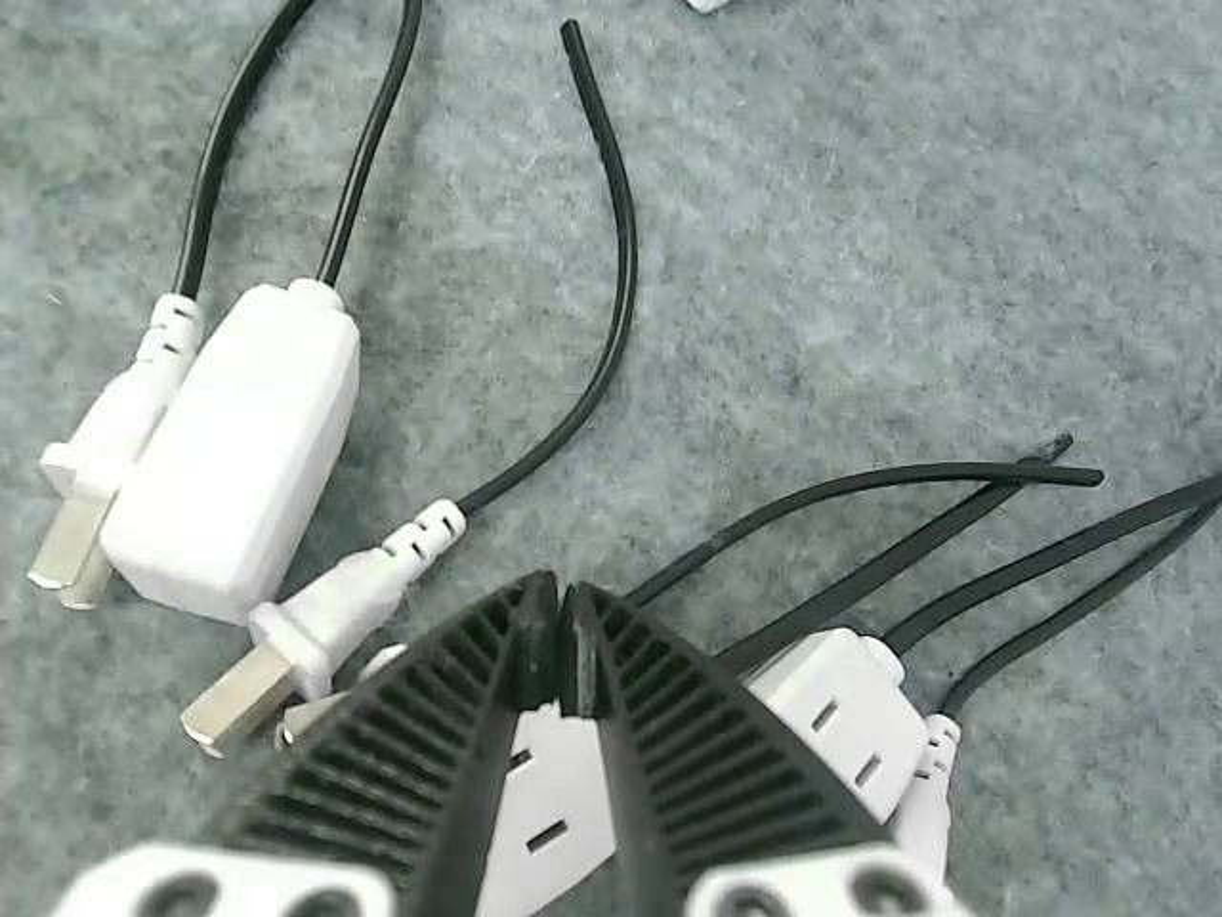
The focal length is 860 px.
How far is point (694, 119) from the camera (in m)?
0.205
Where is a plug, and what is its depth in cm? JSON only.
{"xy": [90, 467], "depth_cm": 12.8}
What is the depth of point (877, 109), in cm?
22.3
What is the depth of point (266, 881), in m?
0.070
